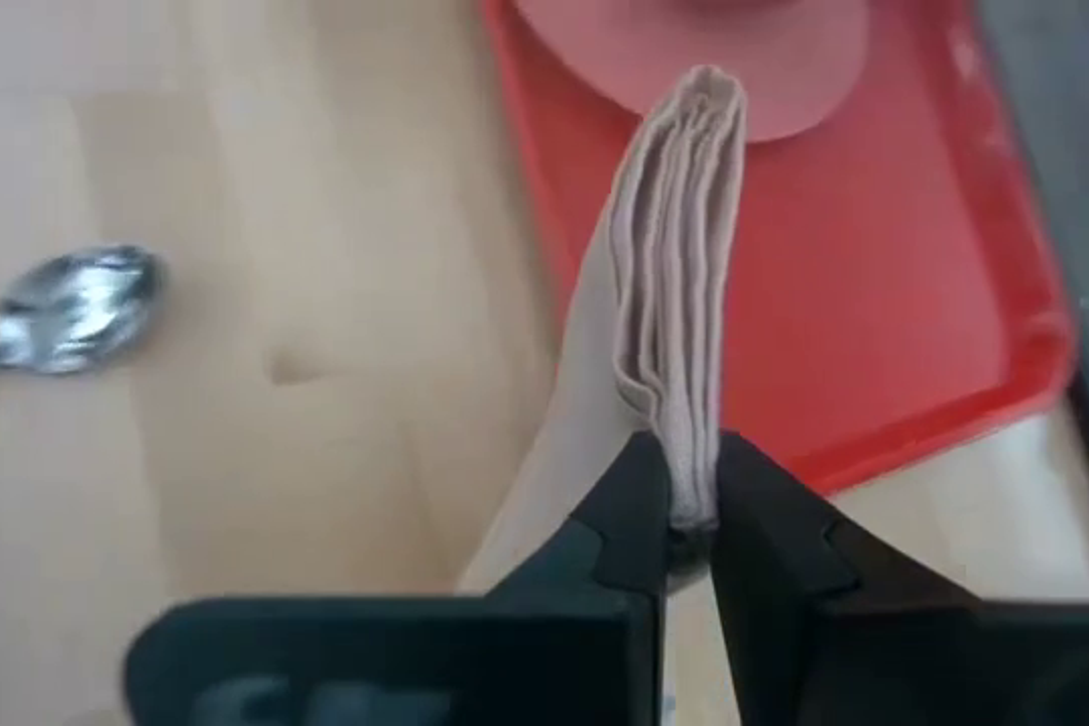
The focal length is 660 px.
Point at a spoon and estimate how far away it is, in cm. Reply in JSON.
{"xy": [71, 311], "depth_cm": 23.3}
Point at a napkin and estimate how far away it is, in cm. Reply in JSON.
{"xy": [640, 361], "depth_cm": 11.4}
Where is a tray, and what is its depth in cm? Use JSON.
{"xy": [900, 343], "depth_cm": 41.1}
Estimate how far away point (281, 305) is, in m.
0.272
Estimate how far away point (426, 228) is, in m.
0.304
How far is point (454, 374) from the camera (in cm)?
29.5
